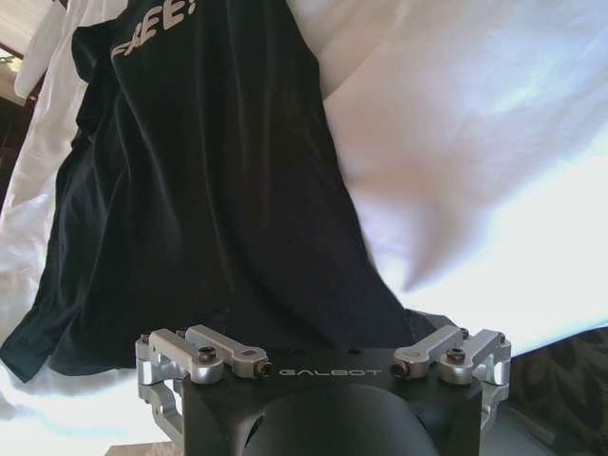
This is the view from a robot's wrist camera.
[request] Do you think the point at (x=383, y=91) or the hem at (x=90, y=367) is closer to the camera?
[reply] the point at (x=383, y=91)
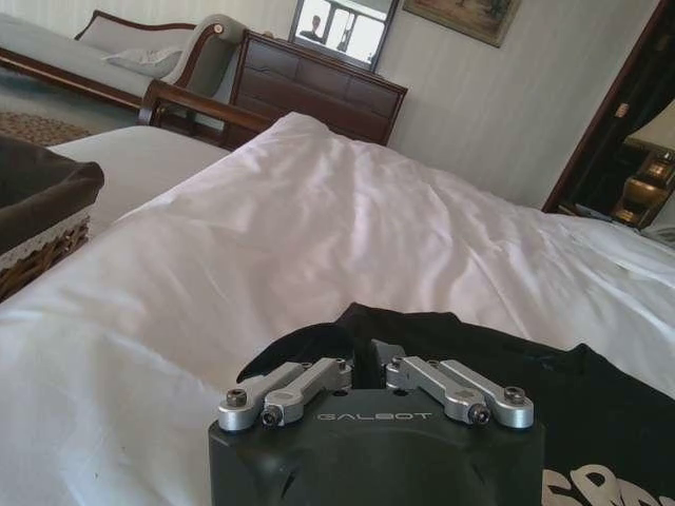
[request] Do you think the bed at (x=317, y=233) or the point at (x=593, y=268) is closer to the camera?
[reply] the bed at (x=317, y=233)
